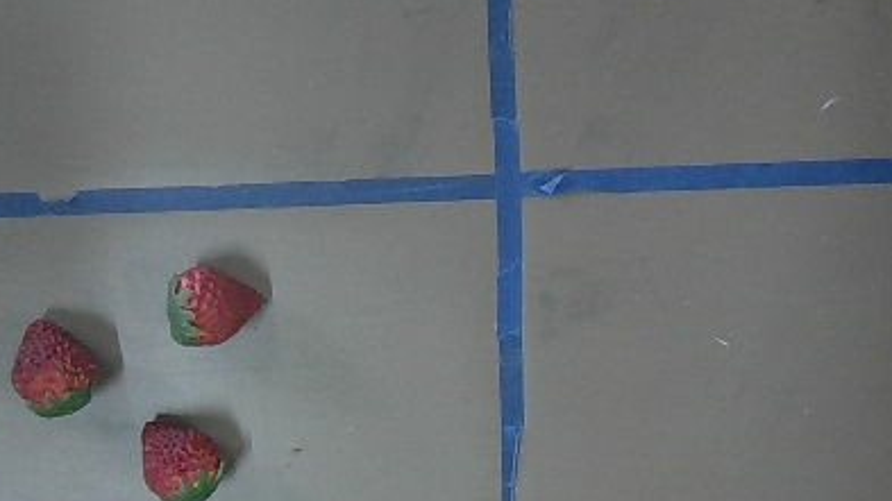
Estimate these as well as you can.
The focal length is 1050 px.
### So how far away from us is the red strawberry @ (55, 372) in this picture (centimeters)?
41.2 centimeters

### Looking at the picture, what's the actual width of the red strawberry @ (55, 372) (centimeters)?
3.3 centimeters

